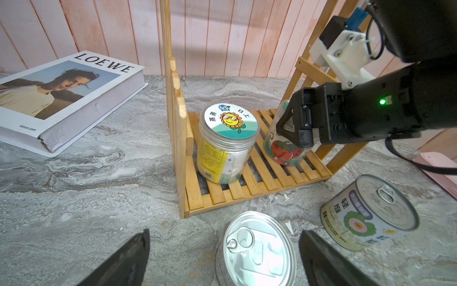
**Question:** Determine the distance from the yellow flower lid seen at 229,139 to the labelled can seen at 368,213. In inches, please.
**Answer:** It comes to 7.5 inches.

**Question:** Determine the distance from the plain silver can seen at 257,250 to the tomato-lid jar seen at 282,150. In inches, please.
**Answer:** It comes to 6.5 inches.

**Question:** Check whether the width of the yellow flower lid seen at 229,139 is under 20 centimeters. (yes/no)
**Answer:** yes

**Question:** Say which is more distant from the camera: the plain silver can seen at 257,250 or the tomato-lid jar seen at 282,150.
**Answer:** Farther: the tomato-lid jar

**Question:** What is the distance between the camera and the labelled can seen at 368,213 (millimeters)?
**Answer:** Its depth is about 196 millimeters.

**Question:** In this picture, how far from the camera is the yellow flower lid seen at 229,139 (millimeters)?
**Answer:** Roughly 191 millimeters from the viewpoint.

